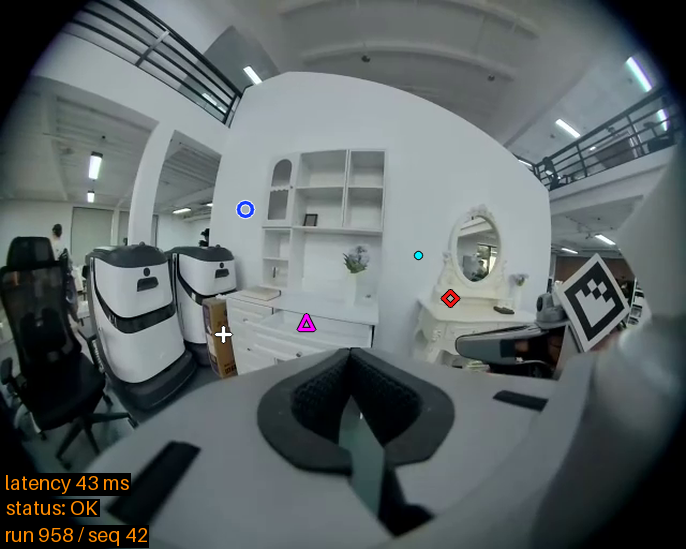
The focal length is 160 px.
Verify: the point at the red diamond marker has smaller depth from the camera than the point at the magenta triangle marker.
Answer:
No.
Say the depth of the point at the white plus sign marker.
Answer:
1.0 m.
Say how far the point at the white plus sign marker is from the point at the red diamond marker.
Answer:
1.8 m.
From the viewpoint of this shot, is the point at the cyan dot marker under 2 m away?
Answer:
Yes.
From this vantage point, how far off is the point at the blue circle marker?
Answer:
1.6 m.
